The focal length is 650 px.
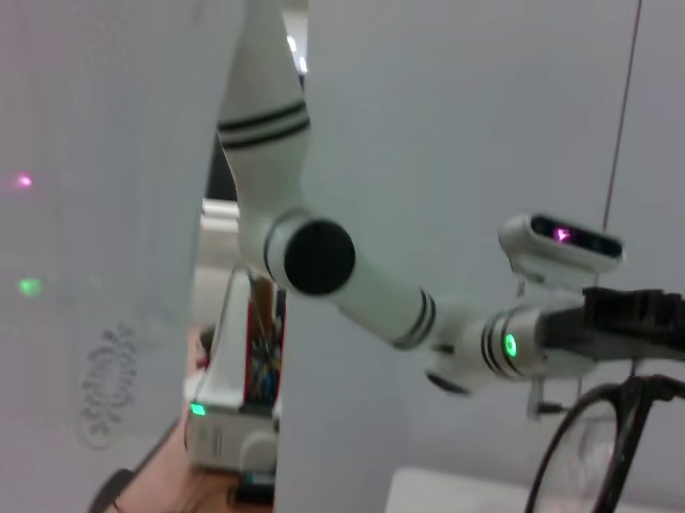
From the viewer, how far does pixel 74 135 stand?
0.619 ft

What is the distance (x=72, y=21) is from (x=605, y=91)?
0.68 m

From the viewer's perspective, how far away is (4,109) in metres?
0.16

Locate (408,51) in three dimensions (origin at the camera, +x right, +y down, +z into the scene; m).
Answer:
(0.067, -0.238, 0.748)

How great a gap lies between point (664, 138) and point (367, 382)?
0.45 meters

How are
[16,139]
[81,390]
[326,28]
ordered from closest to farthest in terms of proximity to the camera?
1. [16,139]
2. [81,390]
3. [326,28]

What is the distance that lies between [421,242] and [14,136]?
653 millimetres

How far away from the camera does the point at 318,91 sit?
76.6cm

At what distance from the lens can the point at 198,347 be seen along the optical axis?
2.11 meters

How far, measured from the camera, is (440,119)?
760mm

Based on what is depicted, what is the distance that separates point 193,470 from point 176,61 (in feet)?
5.22

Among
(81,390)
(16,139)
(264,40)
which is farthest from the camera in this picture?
(264,40)

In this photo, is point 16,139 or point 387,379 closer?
point 16,139

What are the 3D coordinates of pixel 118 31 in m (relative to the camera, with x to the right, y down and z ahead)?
(-0.072, -0.071, 0.204)

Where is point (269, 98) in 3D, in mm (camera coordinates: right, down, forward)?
(-56, -110, 447)

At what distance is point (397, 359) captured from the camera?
0.82 m

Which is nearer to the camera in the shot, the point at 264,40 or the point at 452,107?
the point at 264,40

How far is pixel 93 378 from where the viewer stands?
8.76 inches

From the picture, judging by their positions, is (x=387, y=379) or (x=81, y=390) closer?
(x=81, y=390)

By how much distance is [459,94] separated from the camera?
752mm

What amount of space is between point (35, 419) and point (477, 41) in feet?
2.18

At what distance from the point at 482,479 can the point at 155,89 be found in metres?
0.72

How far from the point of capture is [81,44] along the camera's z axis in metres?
0.18
